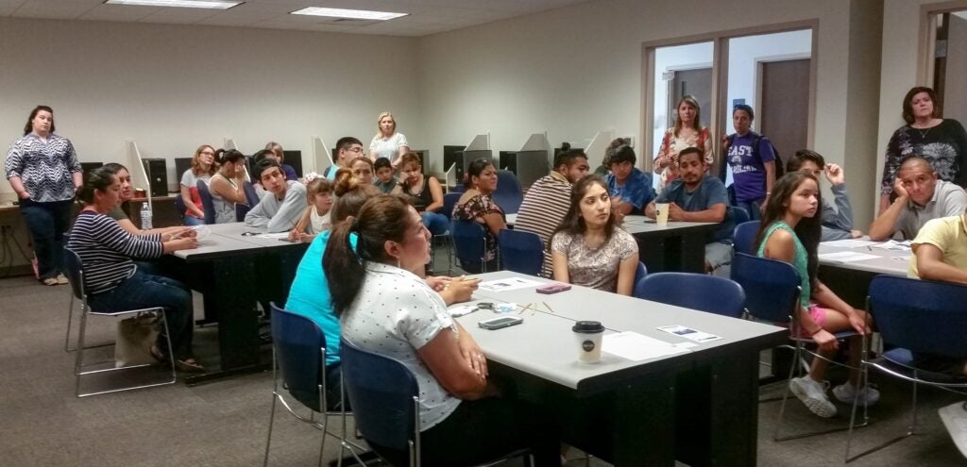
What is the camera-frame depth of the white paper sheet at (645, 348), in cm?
229.8
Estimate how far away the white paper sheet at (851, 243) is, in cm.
436.7
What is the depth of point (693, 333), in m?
2.430
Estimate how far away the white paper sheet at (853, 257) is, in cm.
393.6
